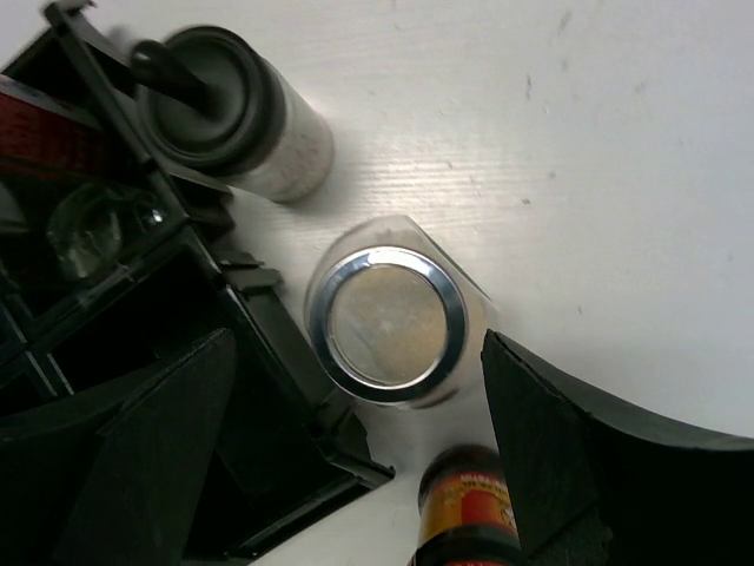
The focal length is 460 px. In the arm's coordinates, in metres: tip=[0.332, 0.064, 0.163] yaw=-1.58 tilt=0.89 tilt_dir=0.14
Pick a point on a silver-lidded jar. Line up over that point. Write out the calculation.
Silver-lidded jar: at (396, 315)
Where the gripper would land: (382, 328)
Offset right in the image ≈ 0.006 m
Offset up in the image ≈ 0.005 m
Image right, in the arm's axes = (cos(yaw), sin(yaw)) = (cos(-1.58), sin(-1.58)) = (-0.009, -1.000)
Image up, in the arm's axes = (-sin(yaw), cos(yaw)) = (1.000, -0.009)
Move = offset right × image right + offset up × image up = 0.006 × (-0.009, -1.000) + 0.005 × (1.000, -0.009) = (0.005, -0.006) m
Goal = tip + move = (0.332, 0.064) + (0.005, -0.006) = (0.337, 0.058) m
Length of the move = √(0.005² + (-0.006)²) = 0.008 m
Lined up already (within 0.02 m)? 0.008 < 0.02, so yes
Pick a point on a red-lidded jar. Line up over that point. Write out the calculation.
Red-lidded jar: at (469, 530)
Where the gripper would land: (382, 328)
Offset right in the image ≈ 0.038 m
Offset up in the image ≈ -0.086 m
Image right, in the arm's axes = (cos(yaw), sin(yaw)) = (cos(-1.58), sin(-1.58)) = (-0.009, -1.000)
Image up, in the arm's axes = (-sin(yaw), cos(yaw)) = (1.000, -0.009)
Move = offset right × image right + offset up × image up = 0.038 × (-0.009, -1.000) + (-0.086) × (1.000, -0.009) = (-0.086, -0.037) m
Goal = tip + move = (0.332, 0.064) + (-0.086, -0.037) = (0.246, 0.027) m
Length of the move = √((-0.086)² + (-0.037)²) = 0.094 m
Lined up already (within 0.02 m)? 0.094 ≥ 0.02, so no
